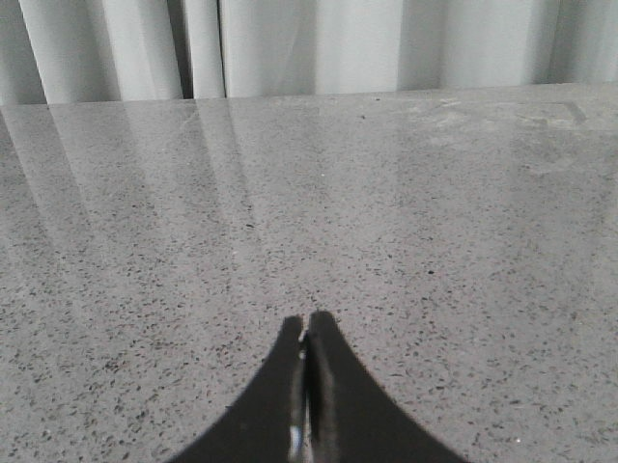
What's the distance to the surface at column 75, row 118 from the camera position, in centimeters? Somewhere near 58.8 cm.
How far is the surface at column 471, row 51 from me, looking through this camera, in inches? Somewhere near 23.8 in.
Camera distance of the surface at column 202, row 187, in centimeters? About 38.7 cm.
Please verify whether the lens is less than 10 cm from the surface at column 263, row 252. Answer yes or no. No
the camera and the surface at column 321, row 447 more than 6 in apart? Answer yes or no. No
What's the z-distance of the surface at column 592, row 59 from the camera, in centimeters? 60.1 cm or so.
